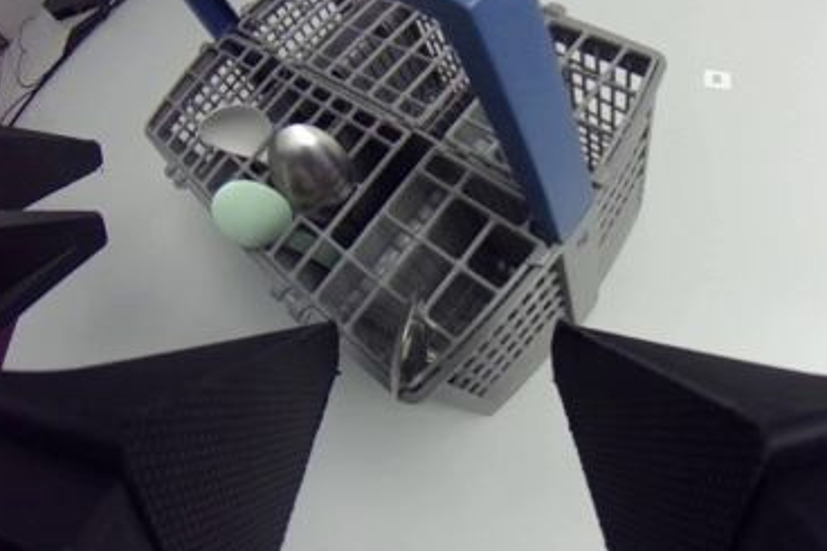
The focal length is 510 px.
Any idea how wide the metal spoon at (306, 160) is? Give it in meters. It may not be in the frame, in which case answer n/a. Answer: About 0.033 m
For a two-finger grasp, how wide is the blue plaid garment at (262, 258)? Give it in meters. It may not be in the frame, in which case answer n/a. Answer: n/a
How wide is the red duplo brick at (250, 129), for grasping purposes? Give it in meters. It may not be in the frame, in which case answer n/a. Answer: n/a
